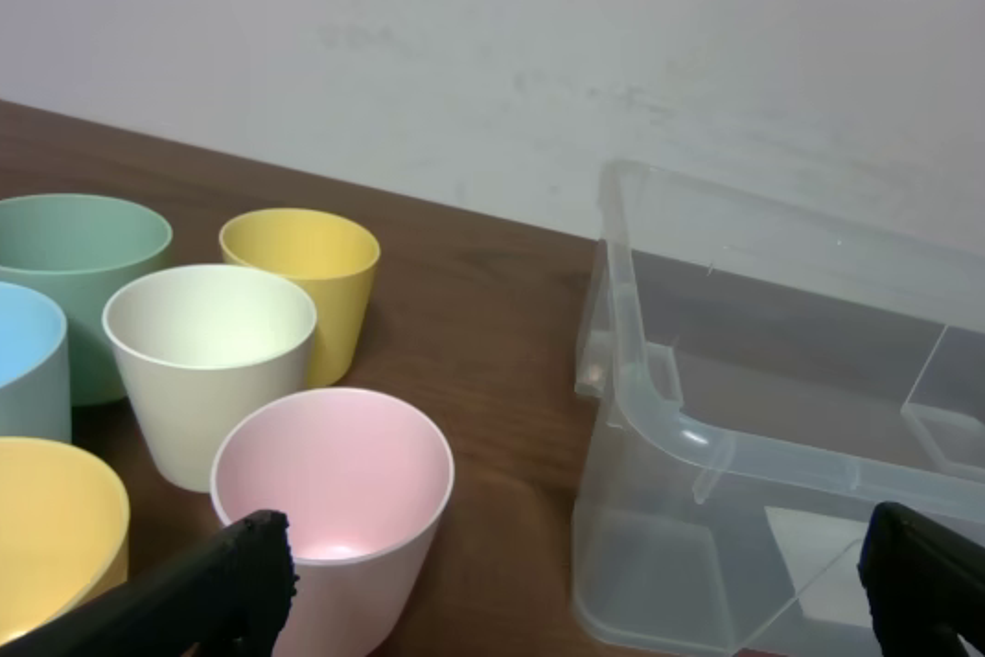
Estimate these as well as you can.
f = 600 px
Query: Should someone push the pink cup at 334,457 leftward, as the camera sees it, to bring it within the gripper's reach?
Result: no
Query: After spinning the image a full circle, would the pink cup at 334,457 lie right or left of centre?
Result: left
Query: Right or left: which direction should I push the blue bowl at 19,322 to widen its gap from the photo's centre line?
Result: left
